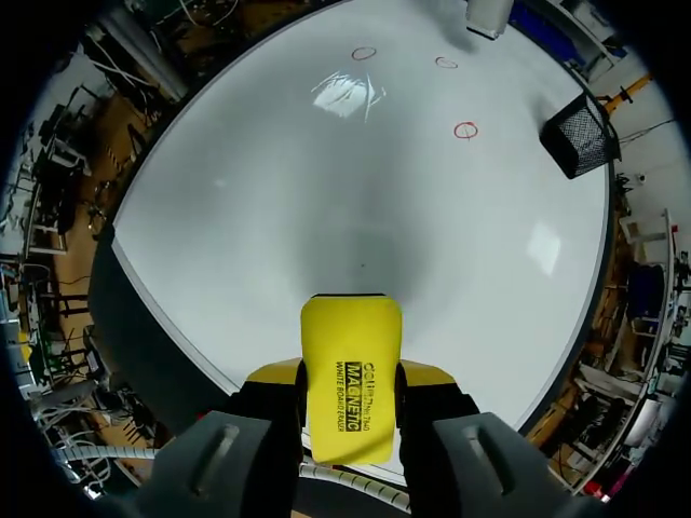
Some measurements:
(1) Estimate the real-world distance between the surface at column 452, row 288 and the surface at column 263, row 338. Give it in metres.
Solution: 0.163
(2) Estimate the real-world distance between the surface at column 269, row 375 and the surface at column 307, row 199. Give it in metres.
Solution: 0.139
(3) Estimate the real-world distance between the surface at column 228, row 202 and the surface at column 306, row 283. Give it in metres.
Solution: 0.103
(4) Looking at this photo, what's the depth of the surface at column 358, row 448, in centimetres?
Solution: 8.8
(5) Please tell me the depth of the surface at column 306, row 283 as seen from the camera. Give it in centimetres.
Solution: 17.6
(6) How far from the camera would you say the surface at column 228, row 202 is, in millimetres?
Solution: 179
